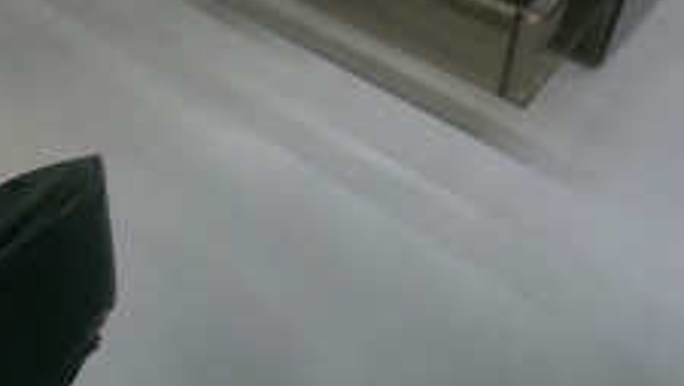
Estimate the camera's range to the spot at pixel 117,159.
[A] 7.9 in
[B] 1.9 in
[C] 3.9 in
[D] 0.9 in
[A]
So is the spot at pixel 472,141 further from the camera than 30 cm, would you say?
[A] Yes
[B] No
[B]
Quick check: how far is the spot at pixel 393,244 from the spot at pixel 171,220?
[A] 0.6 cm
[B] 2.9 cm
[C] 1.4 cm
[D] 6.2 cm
[D]
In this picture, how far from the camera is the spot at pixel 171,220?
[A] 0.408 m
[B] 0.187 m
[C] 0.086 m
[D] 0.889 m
[B]
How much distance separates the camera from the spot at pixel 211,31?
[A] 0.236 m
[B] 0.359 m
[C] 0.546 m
[A]
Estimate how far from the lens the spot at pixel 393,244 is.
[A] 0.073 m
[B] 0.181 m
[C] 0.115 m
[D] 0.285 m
[B]
